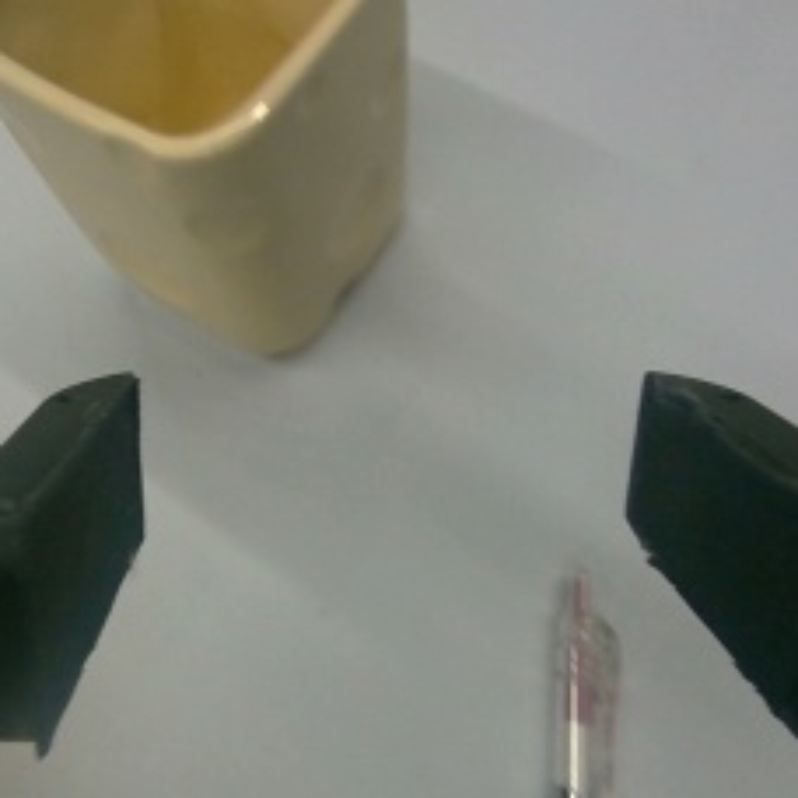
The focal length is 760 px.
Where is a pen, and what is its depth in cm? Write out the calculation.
Location: (582, 691)
Edges: (553, 683), (616, 685)
Span in pixels = sqrt((616 - 553)^2 + (685 - 683)^2) = 63 px
Actual span: about 1.7 cm
Distance from the camera = focal length * actual span / span in pixels = 760 * 1.7 / 63 = 20.5 cm
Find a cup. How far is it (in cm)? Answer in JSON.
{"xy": [208, 152], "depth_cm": 14.3}
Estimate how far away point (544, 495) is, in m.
0.22
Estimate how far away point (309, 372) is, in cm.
24.7
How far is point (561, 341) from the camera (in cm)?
24.0
